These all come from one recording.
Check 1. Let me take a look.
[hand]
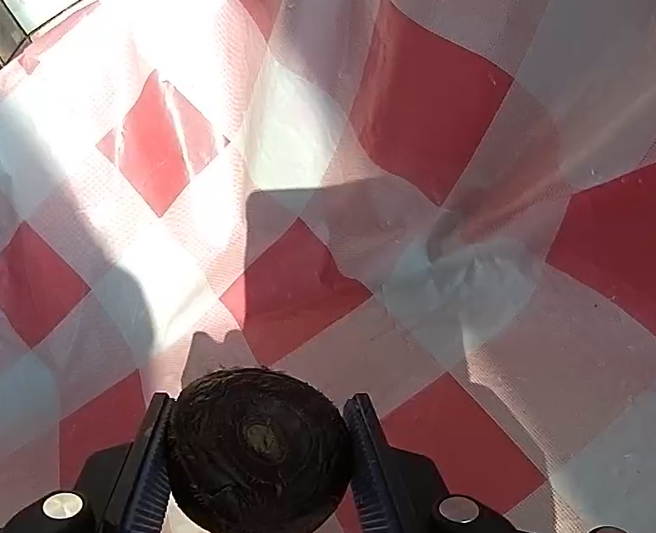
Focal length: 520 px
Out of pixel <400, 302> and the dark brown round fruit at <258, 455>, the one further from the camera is pixel <400, 302>.
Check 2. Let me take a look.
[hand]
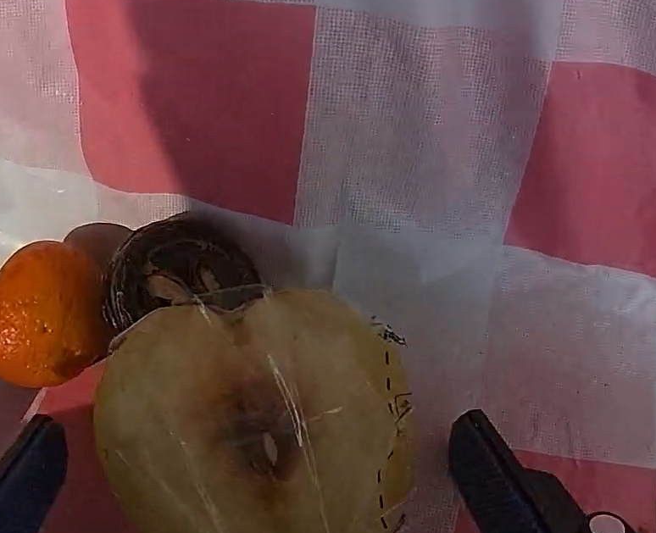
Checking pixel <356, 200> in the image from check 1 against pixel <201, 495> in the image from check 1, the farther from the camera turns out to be pixel <356, 200> in the image from check 1.
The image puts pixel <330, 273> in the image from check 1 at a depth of 23 cm.
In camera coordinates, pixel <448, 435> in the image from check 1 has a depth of 15 cm.
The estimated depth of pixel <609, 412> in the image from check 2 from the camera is 12 cm.
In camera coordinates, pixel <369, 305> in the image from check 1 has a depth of 21 cm.
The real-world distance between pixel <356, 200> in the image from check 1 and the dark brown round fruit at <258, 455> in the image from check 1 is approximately 13 cm.
